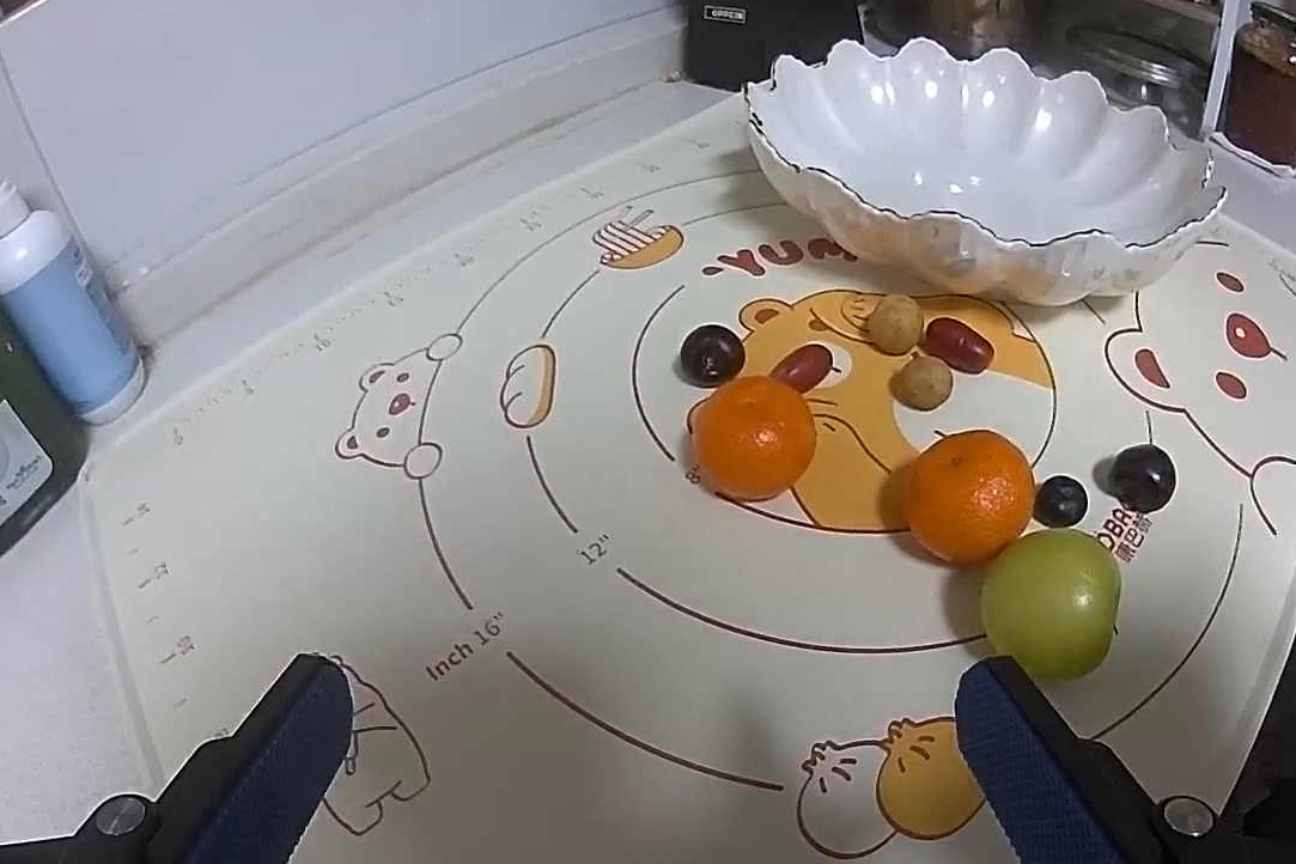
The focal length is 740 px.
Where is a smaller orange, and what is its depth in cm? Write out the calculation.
Pixel: (752, 430)
Edge pixels: (698, 465), (810, 409)
Span in pixels = sqrt((810 - 698)^2 + (465 - 409)^2) = 125 px
Physical span ≈ 4.6 cm
Distance = focal length * physical span / span in pixels = 740 * 4.6 / 125 = 27.2 cm
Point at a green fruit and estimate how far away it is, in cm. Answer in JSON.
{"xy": [1051, 591], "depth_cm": 19.1}
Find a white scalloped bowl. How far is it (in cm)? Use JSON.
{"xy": [984, 176], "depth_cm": 42.7}
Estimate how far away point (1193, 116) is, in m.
0.528
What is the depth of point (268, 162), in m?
0.424
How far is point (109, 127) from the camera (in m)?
0.331
